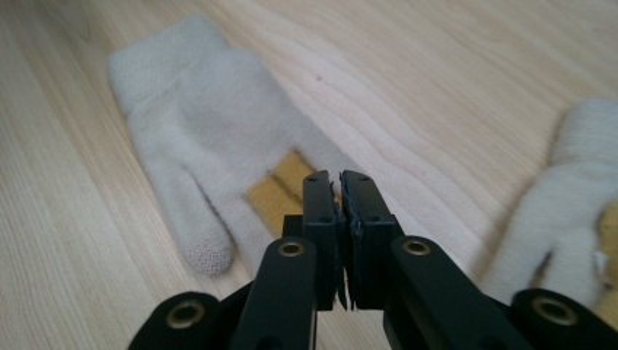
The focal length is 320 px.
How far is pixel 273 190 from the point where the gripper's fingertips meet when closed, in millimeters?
60

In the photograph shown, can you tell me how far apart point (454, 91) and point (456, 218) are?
0.09 meters

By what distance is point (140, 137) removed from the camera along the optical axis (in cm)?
18.6

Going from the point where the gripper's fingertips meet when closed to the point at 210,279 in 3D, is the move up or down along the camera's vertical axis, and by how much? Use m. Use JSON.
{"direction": "down", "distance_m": 0.044}

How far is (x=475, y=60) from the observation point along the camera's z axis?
21.5cm

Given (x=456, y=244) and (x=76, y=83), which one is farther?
(x=76, y=83)

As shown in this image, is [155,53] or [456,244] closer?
[456,244]

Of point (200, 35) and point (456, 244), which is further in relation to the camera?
point (200, 35)

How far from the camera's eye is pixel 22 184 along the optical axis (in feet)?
0.60

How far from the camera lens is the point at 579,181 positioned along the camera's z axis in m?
0.16

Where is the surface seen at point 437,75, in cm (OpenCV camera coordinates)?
(8.7, -6.7, 21.0)

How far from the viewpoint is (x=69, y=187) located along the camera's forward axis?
0.592ft

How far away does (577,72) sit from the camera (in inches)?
8.27

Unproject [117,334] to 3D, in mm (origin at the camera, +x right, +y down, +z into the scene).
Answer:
(-91, 76, 150)

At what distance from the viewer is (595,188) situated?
0.16 m

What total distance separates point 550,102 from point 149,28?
27.9cm

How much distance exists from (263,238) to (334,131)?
0.08 m

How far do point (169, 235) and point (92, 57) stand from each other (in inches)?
5.79

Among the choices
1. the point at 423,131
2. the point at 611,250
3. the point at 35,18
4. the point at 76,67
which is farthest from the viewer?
the point at 35,18

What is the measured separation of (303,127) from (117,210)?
11.4cm

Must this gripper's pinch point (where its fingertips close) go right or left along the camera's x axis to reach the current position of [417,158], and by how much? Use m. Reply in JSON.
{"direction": "right", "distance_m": 0.056}

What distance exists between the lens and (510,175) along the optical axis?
18.1 cm

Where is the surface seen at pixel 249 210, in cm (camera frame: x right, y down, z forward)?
(-3.0, 1.8, 16.7)

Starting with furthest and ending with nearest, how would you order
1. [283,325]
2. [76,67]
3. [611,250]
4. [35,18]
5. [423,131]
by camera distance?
[35,18], [76,67], [423,131], [611,250], [283,325]

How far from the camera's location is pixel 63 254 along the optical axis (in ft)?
0.54

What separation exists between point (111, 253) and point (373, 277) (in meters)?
0.15

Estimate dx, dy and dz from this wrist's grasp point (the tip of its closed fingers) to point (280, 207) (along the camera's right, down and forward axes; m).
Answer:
(-0.023, 0.008, 0.050)
